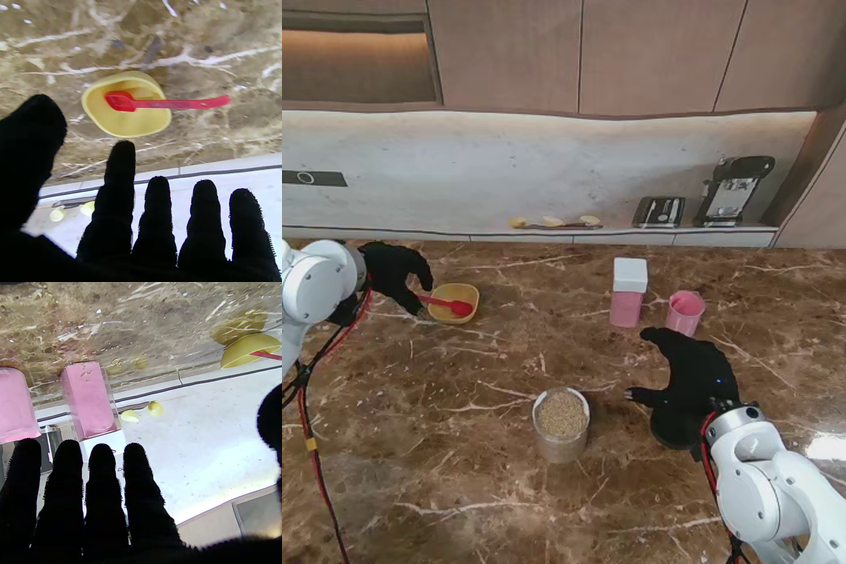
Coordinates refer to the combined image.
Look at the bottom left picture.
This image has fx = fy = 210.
What's the depth of the pink cup located at column 4, row 405 in this frame? Measure in millimeters. A rough figure will do. Don't use digits.
two hundred fourteen millimetres

What's the depth of pixel column 239, row 506 in this frame? Measure in millimeters. A rough figure will do. Don't use digits.
five hundred seventy-nine millimetres

What's the depth of pixel column 219, row 506 in this frame? Measure in millimeters. A rough figure will do. Don't use digits.
five hundred sixty-four millimetres

What's the depth of pixel column 203, row 398 in this frame? Measure in millimeters. A rough figure will do. Don't use digits.
six hundred twenty millimetres

What's the depth of pixel column 88, row 359 in this frame? Measure in millimeters. A rough figure will do. Don't use digits.
two hundred eighty millimetres

What's the depth of pixel column 198, row 465 in this frame? Measure in millimeters. A rough figure will do. Don't use digits.
five hundred seventy millimetres

